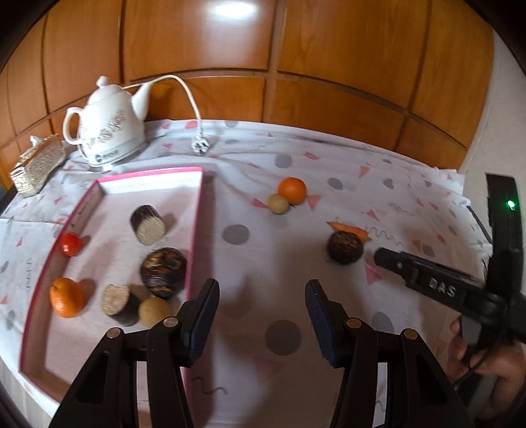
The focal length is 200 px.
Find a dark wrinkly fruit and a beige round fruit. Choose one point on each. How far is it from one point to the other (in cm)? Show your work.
Dark wrinkly fruit: pixel (344, 246), depth: about 20.7 cm
Beige round fruit: pixel (278, 204), depth: about 24.7 cm
Difference across the image: about 8.5 cm
Depth difference = 24.7 - 20.7 = 4.0 cm
Distance = sqrt(difference across the image^2 + depth difference^2) = sqrt(8.5^2 + 4.0^2) = 9.4 cm
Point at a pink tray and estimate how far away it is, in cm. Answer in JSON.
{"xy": [117, 246], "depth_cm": 19.0}
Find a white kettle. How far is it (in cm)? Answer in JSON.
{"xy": [112, 119], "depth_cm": 25.7}
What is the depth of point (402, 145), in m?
0.45
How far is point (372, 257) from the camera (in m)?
0.23
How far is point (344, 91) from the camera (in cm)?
37.2
